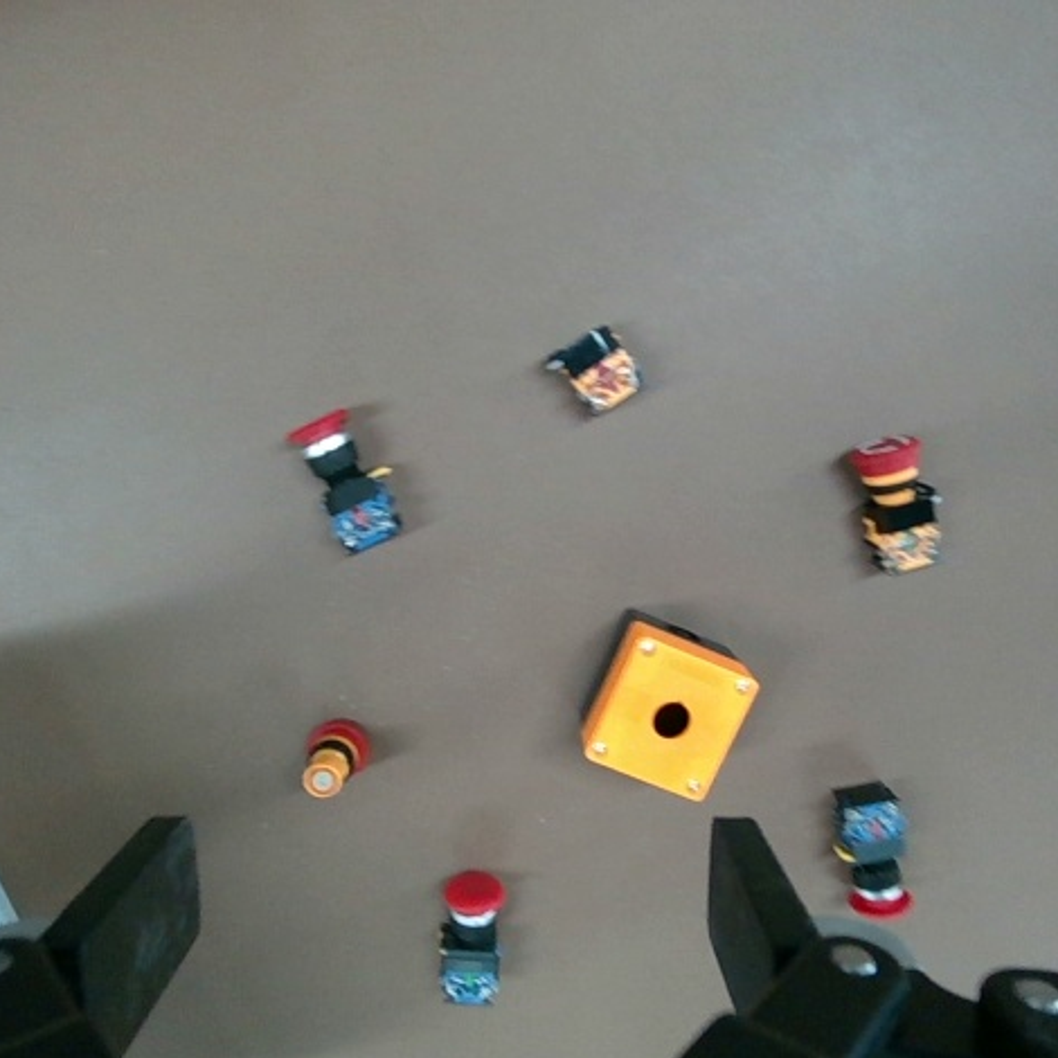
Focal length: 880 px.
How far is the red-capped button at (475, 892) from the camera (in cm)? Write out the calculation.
Real size ≈ 3.8 cm
Edge pixels: (444, 892), (505, 892)
Apparent size = 505 - 444 = 61 px
Depth = focal length * real size / apparent size = 880 * 3.8 / 61 = 54.8 cm
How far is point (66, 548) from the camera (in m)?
0.524
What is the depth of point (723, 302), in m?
0.498
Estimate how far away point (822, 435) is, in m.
0.514
